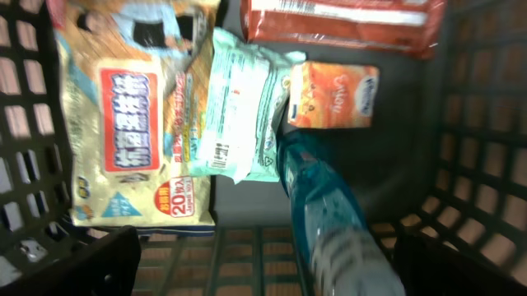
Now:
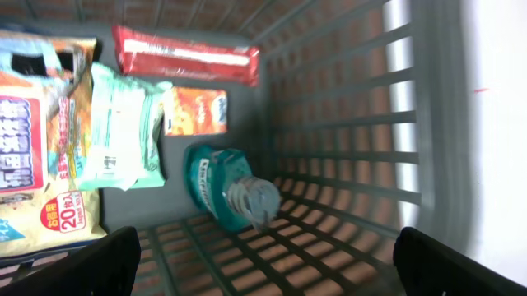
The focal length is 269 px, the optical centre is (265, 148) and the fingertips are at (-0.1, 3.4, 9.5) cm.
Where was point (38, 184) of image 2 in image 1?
[154, 165]
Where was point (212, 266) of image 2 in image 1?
out of view
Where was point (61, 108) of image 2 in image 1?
[177, 85]
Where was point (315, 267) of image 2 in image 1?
out of view
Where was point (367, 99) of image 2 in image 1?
out of view
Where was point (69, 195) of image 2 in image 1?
[181, 180]
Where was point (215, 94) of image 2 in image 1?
[362, 74]
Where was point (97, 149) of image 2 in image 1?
[210, 134]
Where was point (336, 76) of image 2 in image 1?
out of view
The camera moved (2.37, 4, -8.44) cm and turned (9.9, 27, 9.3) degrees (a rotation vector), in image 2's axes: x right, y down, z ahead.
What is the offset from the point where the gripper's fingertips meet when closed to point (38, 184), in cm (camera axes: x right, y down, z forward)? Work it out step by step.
Same point in image 1: (154, 165)
Lens distortion: small
Without the rotation = (154, 165) rotated by (-9.9, -27, -9.3) degrees = (-47, 272)
Shift in y = 272 - 184 = 88 px
Pixels from centre = 272 - 148 = 124 px
Depth = (focal length * move down - pixels from centre * move ahead) / shift = (269 * 4 - 124 * (-8.44)) / 88 = (1076 - (-1046.56)) / 88 = 2122.56 / 88 = 24.1 cm
Right of the camera ~ -20.7 cm
Down from the camera ~ 3.3 cm
Offset = (right, down, depth) - fingertips = (-20.7, 3.3, 24.1) - (-0.1, 3.4, 9.5) = (-20.6, -0.1, 14.6) cm
Would the fingertips close on that exact spot? no
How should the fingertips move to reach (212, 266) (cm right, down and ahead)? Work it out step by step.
Same point in image 1: out of view, so can't triangulate
Depth by eye ~ 22.8 cm
Right of the camera = (x - centre x) * depth / focal length = (212 - 265) * 22.8 / 269 = -4.5 cm
Down from the camera = (y - centre y) * depth / focal length = (266 - 148) * 22.8 / 269 = 10.0 cm
Offset = (right, down, depth) - fingertips = (-4.5, 10.0, 22.8) - (-0.1, 3.4, 9.5) = (-4.4, 6.6, 13.3) cm
Would the fingertips close on that exact spot? no
